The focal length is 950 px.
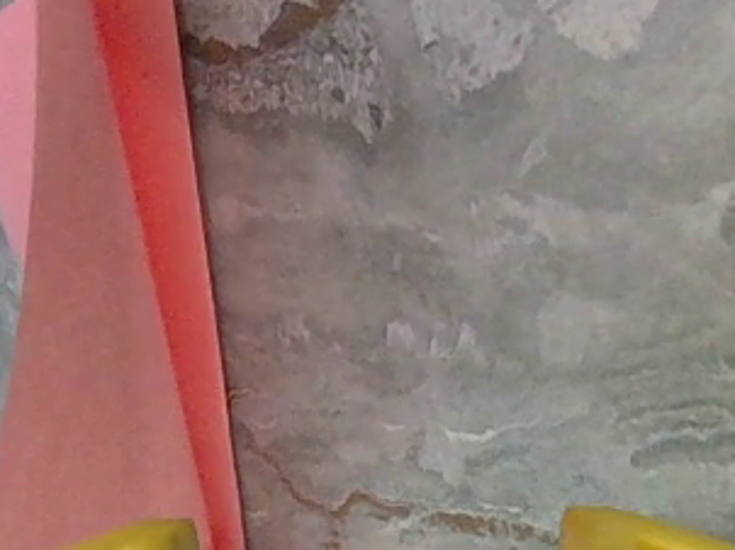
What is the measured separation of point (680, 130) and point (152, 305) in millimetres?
96

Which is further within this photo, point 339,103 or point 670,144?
point 339,103

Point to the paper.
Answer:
(110, 276)

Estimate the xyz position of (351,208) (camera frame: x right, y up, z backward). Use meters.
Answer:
(-0.002, 0.009, -0.129)

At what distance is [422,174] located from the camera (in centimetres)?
11.9

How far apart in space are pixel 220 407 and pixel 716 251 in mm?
97

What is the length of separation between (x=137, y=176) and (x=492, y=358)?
70 millimetres

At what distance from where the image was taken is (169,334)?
16.6 centimetres

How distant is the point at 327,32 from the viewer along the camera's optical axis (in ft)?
0.398

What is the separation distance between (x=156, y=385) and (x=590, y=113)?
94mm

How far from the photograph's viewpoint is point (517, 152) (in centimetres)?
10.8

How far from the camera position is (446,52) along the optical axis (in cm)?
11.0

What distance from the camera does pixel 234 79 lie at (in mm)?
137

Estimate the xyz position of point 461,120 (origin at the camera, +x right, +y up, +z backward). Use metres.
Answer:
(0.011, 0.018, -0.112)

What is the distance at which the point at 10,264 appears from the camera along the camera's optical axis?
20.8cm

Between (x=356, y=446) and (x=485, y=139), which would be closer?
(x=485, y=139)

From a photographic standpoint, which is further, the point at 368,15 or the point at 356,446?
the point at 356,446

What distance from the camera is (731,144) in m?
0.091
